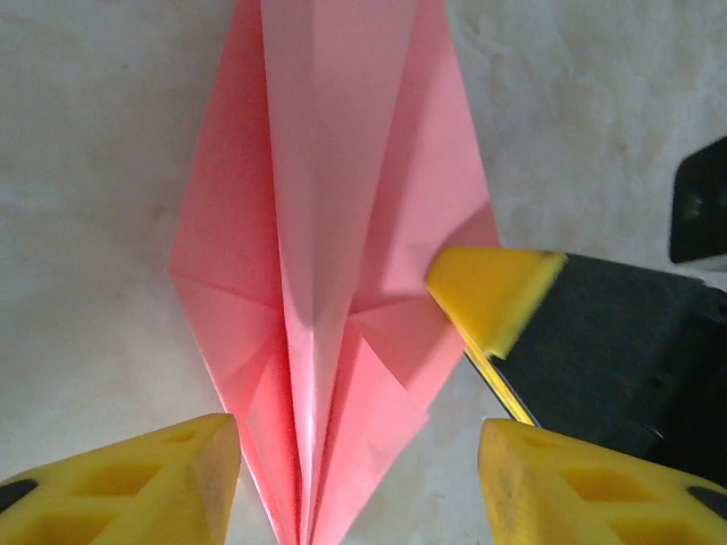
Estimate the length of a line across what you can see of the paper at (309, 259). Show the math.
Real size ≈ 7.7 cm
Edge pixels: (179, 228), (424, 287)
Apparent size = √((424 - 179)² + (287 - 228)²) = 252 px
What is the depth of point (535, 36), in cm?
21.4
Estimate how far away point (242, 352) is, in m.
0.137
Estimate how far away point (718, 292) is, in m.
0.115
